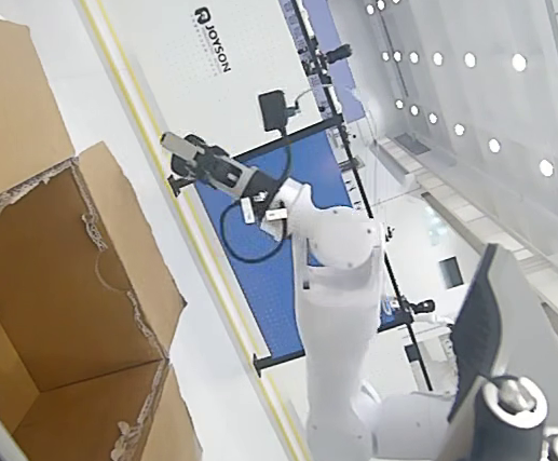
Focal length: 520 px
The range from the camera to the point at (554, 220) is 7.09 m.
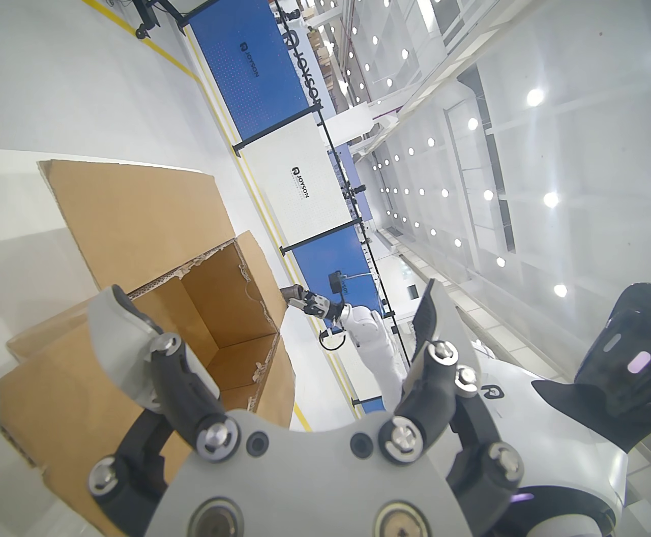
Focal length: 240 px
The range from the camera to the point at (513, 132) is 4.29 m.
